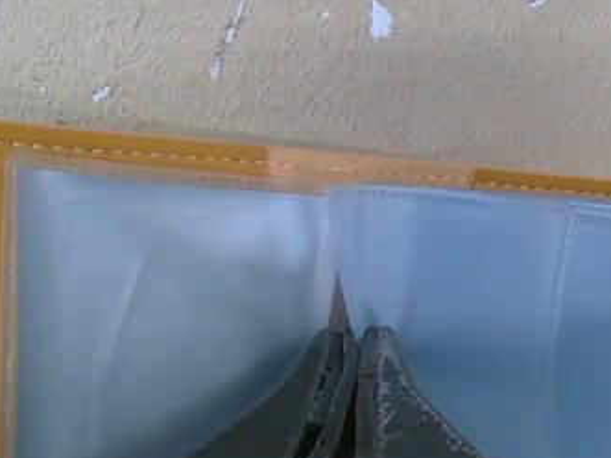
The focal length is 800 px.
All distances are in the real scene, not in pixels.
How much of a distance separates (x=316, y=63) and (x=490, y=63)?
1.46 inches

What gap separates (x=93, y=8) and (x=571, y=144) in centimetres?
9.9

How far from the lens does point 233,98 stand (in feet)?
0.477

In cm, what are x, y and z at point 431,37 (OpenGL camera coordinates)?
(2.5, 3.8, -15.5)

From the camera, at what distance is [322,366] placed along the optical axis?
0.389 ft

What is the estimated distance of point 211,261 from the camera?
144 mm

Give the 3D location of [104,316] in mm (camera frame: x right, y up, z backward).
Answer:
(-34, -15, -141)

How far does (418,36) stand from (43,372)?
9.1 cm

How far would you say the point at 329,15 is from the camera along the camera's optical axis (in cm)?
14.9

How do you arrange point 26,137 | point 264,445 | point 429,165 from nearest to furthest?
1. point 264,445
2. point 26,137
3. point 429,165

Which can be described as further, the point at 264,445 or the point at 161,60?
the point at 161,60

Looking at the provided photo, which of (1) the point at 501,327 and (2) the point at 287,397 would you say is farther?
(1) the point at 501,327

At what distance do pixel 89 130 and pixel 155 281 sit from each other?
2.8 centimetres

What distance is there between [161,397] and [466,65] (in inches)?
3.39

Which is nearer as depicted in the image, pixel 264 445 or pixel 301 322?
pixel 264 445

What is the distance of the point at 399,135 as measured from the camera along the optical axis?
155 millimetres

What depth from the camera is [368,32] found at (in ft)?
0.496

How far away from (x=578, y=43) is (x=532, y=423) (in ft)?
0.264

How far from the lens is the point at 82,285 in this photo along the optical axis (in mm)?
140

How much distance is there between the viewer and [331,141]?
0.151 m

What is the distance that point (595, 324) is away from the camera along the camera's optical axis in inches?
6.00

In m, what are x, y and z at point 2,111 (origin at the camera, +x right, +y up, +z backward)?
(-0.049, 0.019, -0.135)

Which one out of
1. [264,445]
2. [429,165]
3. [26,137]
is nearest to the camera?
[264,445]
